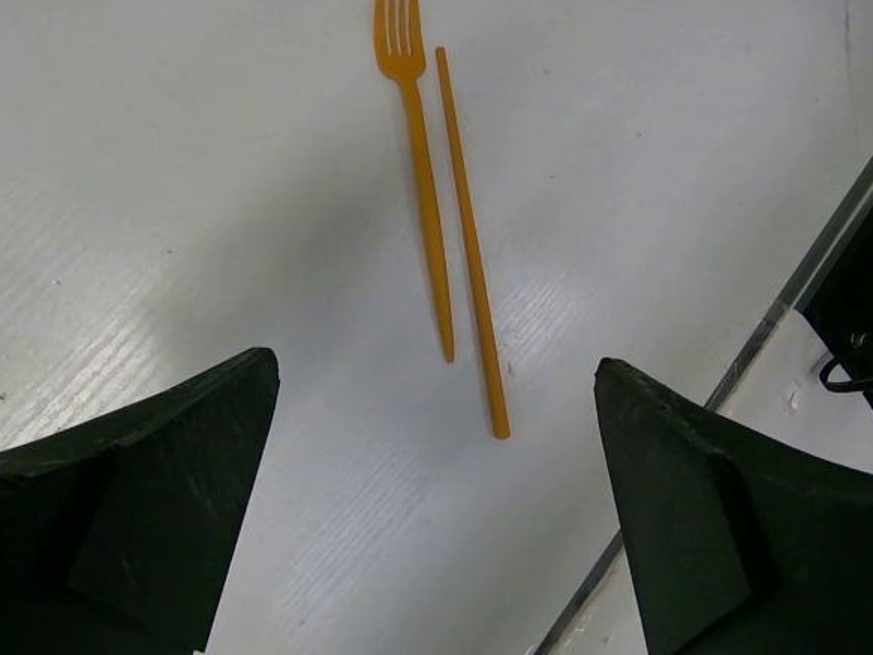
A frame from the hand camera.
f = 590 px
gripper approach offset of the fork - 17.9 cm
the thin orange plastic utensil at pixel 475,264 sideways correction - right: 1.4 cm
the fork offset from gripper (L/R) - left: 2.2 cm
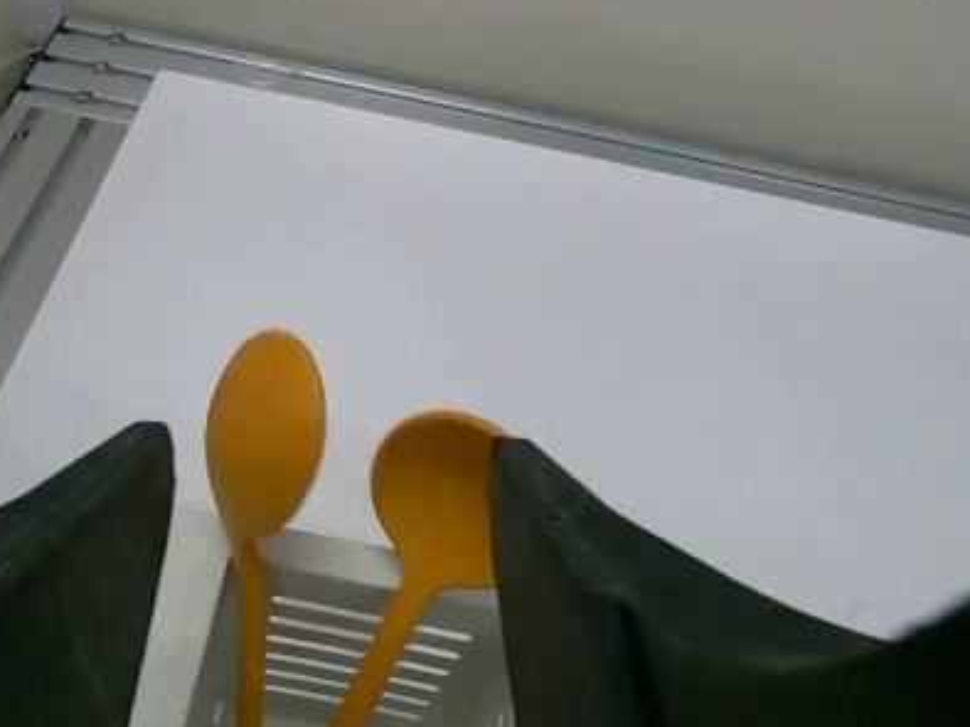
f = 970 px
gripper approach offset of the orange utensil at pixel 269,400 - 4.2 cm
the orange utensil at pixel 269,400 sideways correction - left: 1.5 cm
